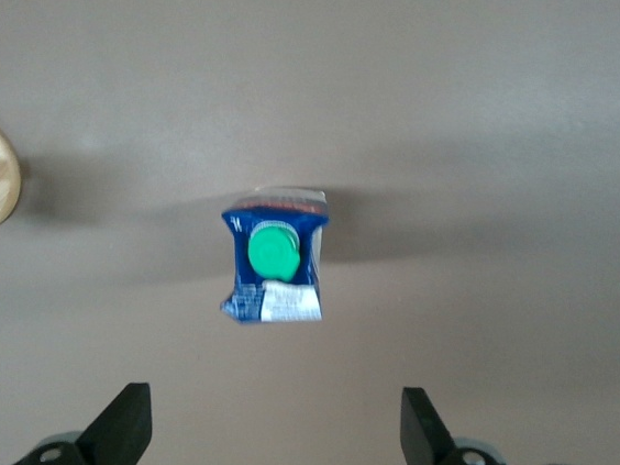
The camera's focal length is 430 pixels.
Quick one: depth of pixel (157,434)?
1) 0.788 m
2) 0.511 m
2
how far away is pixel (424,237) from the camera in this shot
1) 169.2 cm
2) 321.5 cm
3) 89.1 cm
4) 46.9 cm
4
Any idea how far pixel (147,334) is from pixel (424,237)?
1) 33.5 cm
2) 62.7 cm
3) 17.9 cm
1
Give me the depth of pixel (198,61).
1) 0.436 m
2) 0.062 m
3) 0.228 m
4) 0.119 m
1
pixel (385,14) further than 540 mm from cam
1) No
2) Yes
1
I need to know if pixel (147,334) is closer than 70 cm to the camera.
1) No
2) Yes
2
